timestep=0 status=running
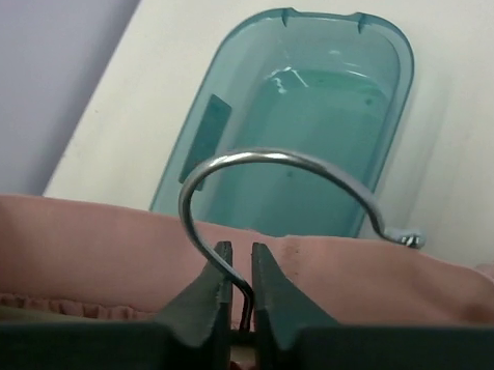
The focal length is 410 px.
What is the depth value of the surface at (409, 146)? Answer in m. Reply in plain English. The distance between the lens and the surface at (409, 146) is 0.480 metres.
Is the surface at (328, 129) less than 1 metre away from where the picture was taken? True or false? true
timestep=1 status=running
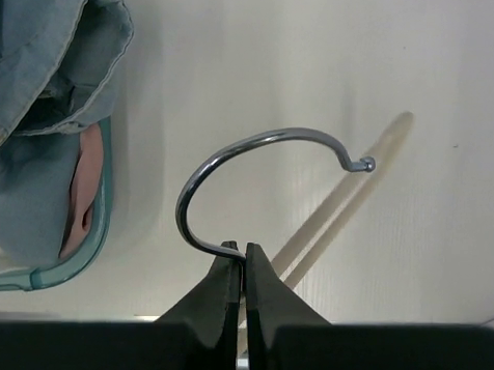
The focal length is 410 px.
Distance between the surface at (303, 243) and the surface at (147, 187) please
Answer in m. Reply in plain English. A string stretched from the surface at (303, 243) to the surface at (147, 187) would measure 0.179 metres.
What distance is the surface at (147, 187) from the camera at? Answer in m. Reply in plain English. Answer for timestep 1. The distance between the lens and the surface at (147, 187) is 0.442 metres.
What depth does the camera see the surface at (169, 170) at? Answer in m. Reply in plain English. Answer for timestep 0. Relative to the camera, the surface at (169, 170) sits at a depth of 0.521 metres.
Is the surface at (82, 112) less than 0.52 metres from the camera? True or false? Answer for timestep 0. false
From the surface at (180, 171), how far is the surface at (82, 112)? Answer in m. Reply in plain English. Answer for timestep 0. In the real scene, the surface at (180, 171) and the surface at (82, 112) are separated by 0.343 metres, point to point.
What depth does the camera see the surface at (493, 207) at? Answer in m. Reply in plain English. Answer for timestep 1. The camera depth at the surface at (493, 207) is 0.417 metres.
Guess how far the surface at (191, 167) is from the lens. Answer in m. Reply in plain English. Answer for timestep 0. The image puts the surface at (191, 167) at a depth of 0.536 metres.
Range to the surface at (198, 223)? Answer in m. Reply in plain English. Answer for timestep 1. The camera depth at the surface at (198, 223) is 0.439 metres.
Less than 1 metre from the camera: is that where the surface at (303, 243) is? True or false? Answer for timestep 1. true
